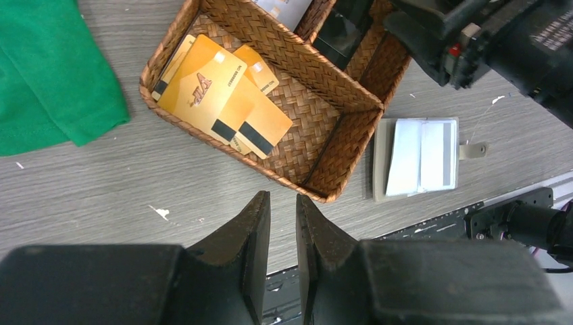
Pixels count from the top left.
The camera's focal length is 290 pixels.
Input: Which is closer: the card holder at (x=380, y=161), the spot at (x=285, y=185)?
Output: the spot at (x=285, y=185)
Input: Given 6 in, is the spot at (x=145, y=47) nearer the camera than that? Answer yes or no.
Output: no
Input: From where the camera is, is the spot at (x=146, y=74) the more distant one compared to the spot at (x=442, y=78)? Answer yes or no.
Output: no
Input: Which of the two, the spot at (x=546, y=172) or the spot at (x=126, y=311), is further from the camera?
Output: the spot at (x=546, y=172)
Input: Estimate the distance between the camera and the spot at (x=145, y=216).
Output: 11.2 in
Input: Distance between the card holder at (x=380, y=161) and the spot at (x=145, y=47) please
Output: 11.3 in
